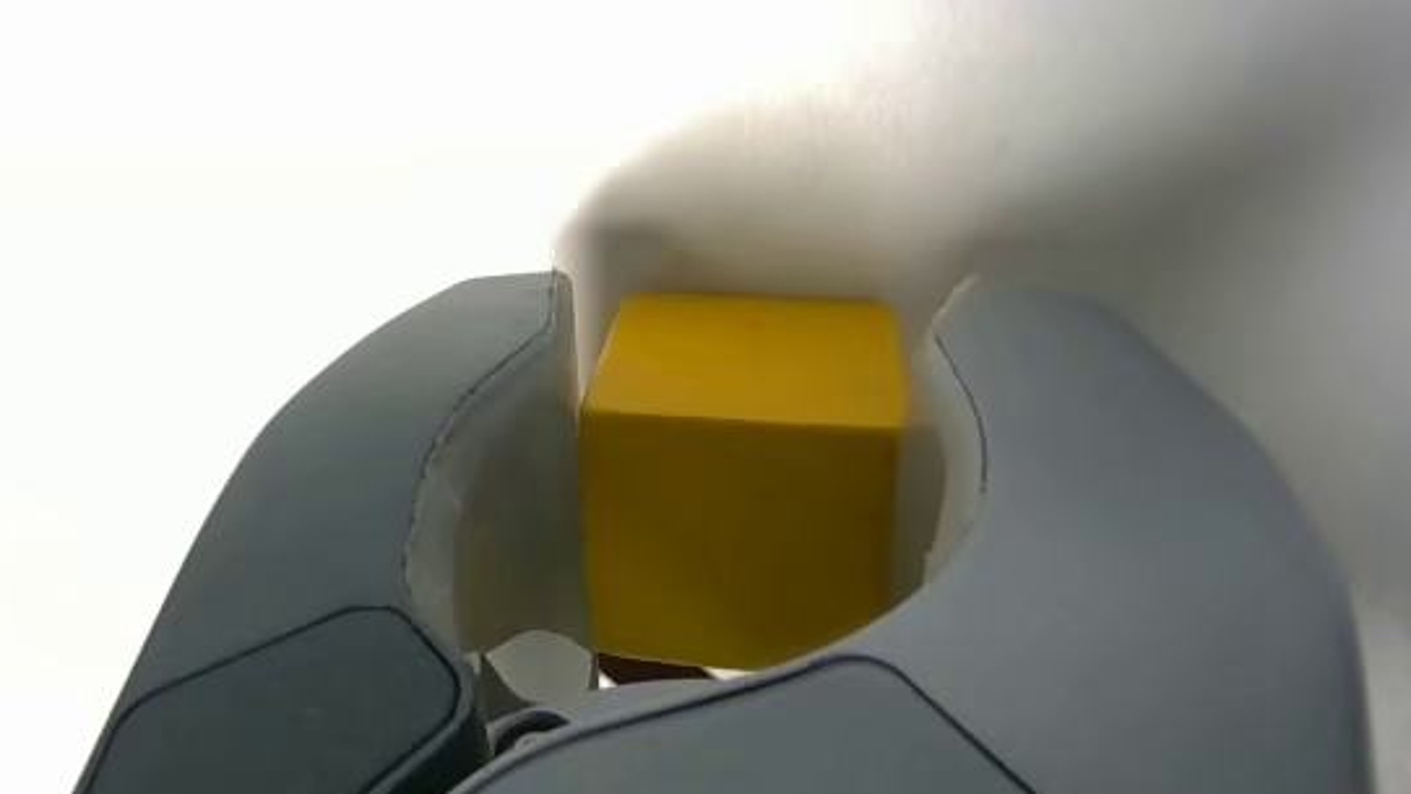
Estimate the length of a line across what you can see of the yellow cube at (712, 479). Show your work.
Actual span ~ 3.8 cm
Edges: (582, 475), (896, 487)
Span in pixels = sqrt((896 - 582)**2 + (487 - 475)**2) = 314 px
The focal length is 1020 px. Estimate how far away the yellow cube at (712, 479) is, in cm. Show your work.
Distance = focal length * actual span / span in pixels = 1020 * 3.8 / 314 = 12.3 cm
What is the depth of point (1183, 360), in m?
0.146
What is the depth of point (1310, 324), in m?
0.141
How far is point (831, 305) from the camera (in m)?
0.151
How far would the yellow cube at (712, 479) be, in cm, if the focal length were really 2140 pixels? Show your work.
Distance = focal length * actual span / span in pixels = 2140 * 3.8 / 314 = 25.9 cm
